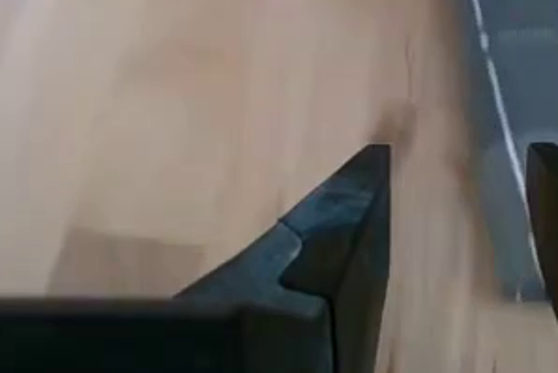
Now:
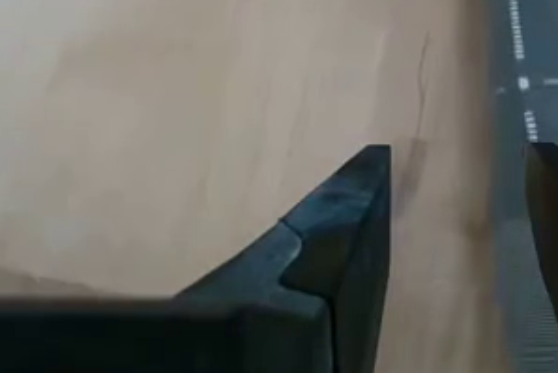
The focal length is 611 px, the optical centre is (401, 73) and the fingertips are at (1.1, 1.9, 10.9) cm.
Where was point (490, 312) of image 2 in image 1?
[480, 237]
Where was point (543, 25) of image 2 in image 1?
out of view
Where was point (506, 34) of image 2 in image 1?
[468, 7]
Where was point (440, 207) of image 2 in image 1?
[432, 157]
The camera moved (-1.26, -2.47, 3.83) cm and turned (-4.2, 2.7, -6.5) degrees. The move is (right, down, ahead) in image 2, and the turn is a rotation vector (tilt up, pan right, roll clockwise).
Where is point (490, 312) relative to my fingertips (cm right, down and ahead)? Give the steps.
Same point in image 1: (480, 237)
Lens distortion: small
With the camera's turn undone = (480, 237) rotated by (4.2, -2.7, 6.5) degrees = (434, 195)
Disparity in y = 195 - 312 = -117 px
Pixels from centre = 195 - 73 = 122 px
Depth = (focal length * move down - pixels from centre * move ahead) / disparity = (611 * (-2.47) - 122 * 3.83) / (-117) = (-1509.17 - 467.26) / (-117) = -1976.43 / (-117) = 16.9 cm
Right of the camera = (x - centre x) * depth / focal length = (490 - 401) * 16.9 / 611 = 2.5 cm
Down from the camera = (y - centre y) * depth / focal length = (312 - 73) * 16.9 / 611 = 6.6 cm
From the fingertips = (right, down, depth) - fingertips = (2.5, 6.6, 16.9) - (1.1, 1.9, 10.9) = (1.4, 4.7, 6.0) cm
Between the fingers? no
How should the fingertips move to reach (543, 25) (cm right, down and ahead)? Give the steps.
Same point in image 1: out of view, so can't triangulate
Estimated depth ~ 16.6 cm
Right of the camera = (x - centre x) * depth / focal length = (543 - 401) * 16.6 / 611 = 3.9 cm
Down from the camera = (y - centre y) * depth / focal length = (25 - 73) * 16.6 / 611 = -1.3 cm
From the fingertips = (right, down, depth) - fingertips = (3.9, -1.3, 16.6) - (1.1, 1.9, 10.9) = (2.8, -3.2, 5.7) cm
Between the fingers? no
